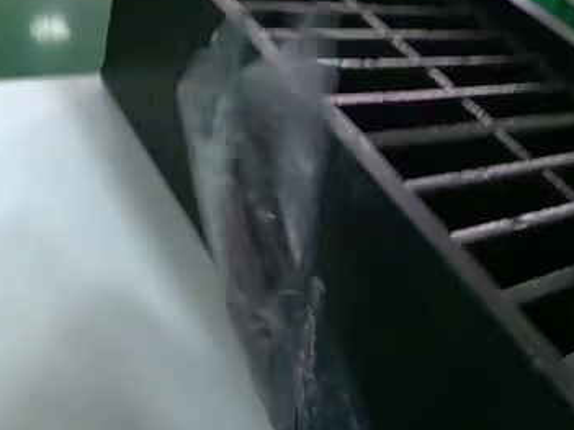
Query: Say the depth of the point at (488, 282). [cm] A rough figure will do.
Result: It's roughly 26 cm from the lens.
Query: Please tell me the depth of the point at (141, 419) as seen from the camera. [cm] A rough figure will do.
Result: That's 33 cm.
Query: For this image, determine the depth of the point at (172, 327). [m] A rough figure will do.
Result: Depth: 0.38 m.
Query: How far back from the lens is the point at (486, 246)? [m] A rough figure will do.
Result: Somewhere near 0.33 m.
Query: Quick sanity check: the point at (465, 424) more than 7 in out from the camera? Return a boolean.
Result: True
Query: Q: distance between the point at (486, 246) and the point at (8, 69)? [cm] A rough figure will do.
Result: That's roughly 169 cm.
